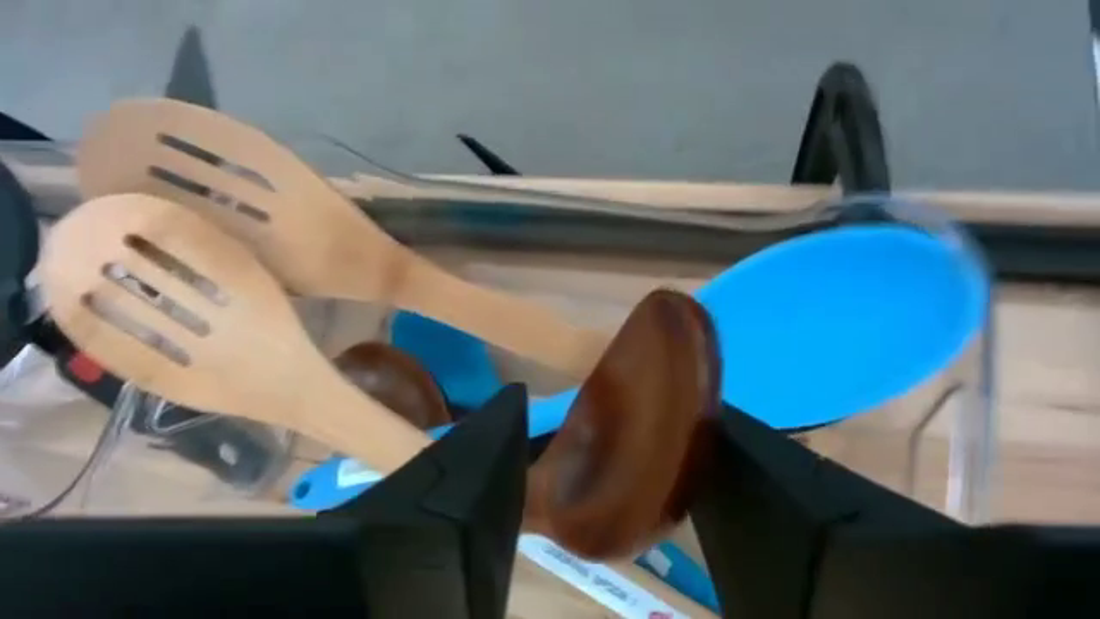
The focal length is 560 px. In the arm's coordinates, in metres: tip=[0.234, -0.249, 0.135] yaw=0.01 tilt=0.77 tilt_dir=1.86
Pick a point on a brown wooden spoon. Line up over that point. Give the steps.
Brown wooden spoon: pixel (636, 429)
Spot straight below the gripper: (603, 406)
Error right in the picture ≈ 0.008 m
Error up in the picture ≈ -0.007 m
Picture right, in the arm's axes = (cos(yaw), sin(yaw)) = (cos(0.01), sin(0.01)) = (1.000, 0.010)
Picture up, in the arm's axes = (-sin(yaw), cos(yaw)) = (-0.010, 1.000)
Move = error right × picture right + error up × picture up = 0.008 × (1.000, 0.010) + (-0.007) × (-0.010, 1.000) = (0.008, -0.007) m
Target = tip + move = (0.234, -0.249) + (0.008, -0.007) = (0.242, -0.256) m
Distance to move = √(0.008² + (-0.007)²) = 0.011 m
Lined up before the move (within 0.02 m)? 0.011 < 0.02, so yes
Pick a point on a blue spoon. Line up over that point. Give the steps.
Blue spoon: pixel (844, 327)
Spot straight below the gripper: (603, 406)
Error right in the picture ≈ 0.059 m
Error up in the picture ≈ 0.030 m
Picture right, in the arm's axes = (cos(yaw), sin(yaw)) = (cos(0.01), sin(0.01)) = (1.000, 0.010)
Picture up, in the arm's axes = (-sin(yaw), cos(yaw)) = (-0.010, 1.000)
Move = error right × picture right + error up × picture up = 0.059 × (1.000, 0.010) + 0.030 × (-0.010, 1.000) = (0.059, 0.031) m
Target = tip + move = (0.234, -0.249) + (0.059, 0.031) = (0.293, -0.218) m
Distance to move = √(0.059² + 0.031²) = 0.067 m
Lined up before the move (within 0.02 m)? 0.067 ≥ 0.02, so no
